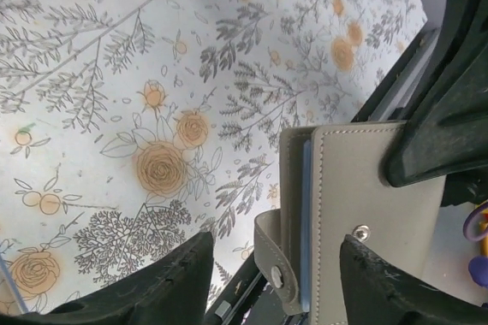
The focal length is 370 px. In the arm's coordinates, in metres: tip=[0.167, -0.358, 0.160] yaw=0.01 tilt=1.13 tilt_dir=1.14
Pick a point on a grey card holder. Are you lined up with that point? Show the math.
Grey card holder: at (371, 210)
Going straight down, the gripper lands at: (133, 234)
Gap right in the image ≈ 0.053 m
Gap up in the image ≈ 0.014 m
Image right, in the arm's axes = (cos(yaw), sin(yaw)) = (cos(0.01), sin(0.01)) = (1.000, 0.010)
Image up, in the arm's axes = (-sin(yaw), cos(yaw)) = (-0.010, 1.000)
Move = gap right * image right + gap up * image up = 0.053 * (1.000, 0.010) + 0.014 * (-0.010, 1.000) = (0.053, 0.015) m
Goal = tip + move = (0.167, -0.358) + (0.053, 0.015) = (0.220, -0.343) m
Distance to move = sqrt(0.053^2 + 0.015^2) = 0.055 m
Lined up (within 0.02 m)? 0.055 >= 0.02, so no
